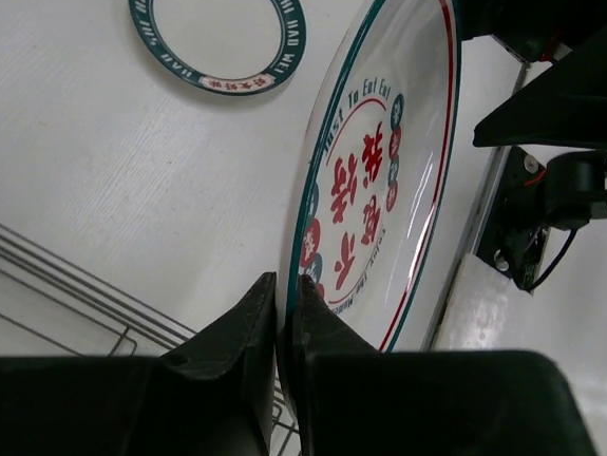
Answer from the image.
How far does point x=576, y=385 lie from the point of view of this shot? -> 3.3 cm
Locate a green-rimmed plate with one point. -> x=219, y=32
